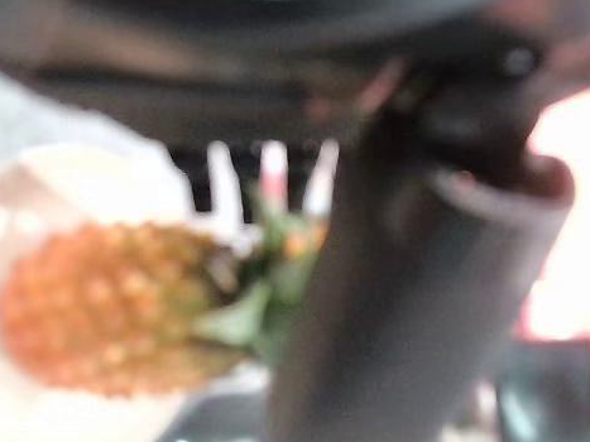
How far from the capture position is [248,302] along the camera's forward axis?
4.70 inches

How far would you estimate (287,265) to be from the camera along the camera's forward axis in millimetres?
121

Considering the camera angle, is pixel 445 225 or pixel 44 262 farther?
pixel 44 262

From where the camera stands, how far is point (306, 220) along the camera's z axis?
0.138 meters

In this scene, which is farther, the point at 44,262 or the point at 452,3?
the point at 44,262

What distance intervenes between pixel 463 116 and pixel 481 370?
0.040m

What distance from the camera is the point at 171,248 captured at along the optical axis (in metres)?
0.128

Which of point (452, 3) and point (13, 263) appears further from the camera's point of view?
point (13, 263)

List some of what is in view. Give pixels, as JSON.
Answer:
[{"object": "pineapple", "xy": [102, 310]}]

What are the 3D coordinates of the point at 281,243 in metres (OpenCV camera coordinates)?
(-0.005, 0.008, 0.124)

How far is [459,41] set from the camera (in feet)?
0.157

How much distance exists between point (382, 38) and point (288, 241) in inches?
3.31

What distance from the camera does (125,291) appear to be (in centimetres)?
12.5

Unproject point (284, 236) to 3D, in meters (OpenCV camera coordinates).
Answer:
(-0.003, 0.006, 0.125)

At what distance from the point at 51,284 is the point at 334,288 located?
12.9 centimetres

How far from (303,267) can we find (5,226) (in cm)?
12.7

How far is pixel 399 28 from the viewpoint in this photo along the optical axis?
4.5 cm

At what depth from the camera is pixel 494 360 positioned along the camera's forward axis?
6.2cm
